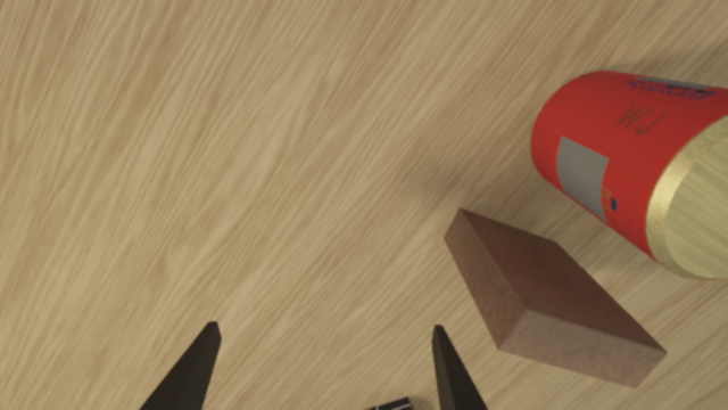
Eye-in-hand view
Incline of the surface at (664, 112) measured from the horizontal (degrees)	90
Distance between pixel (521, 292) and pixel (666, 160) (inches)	3.0
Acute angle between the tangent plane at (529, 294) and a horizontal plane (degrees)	90
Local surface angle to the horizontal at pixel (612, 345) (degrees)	0
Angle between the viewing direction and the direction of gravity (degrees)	24
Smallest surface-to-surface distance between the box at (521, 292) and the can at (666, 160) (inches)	1.4
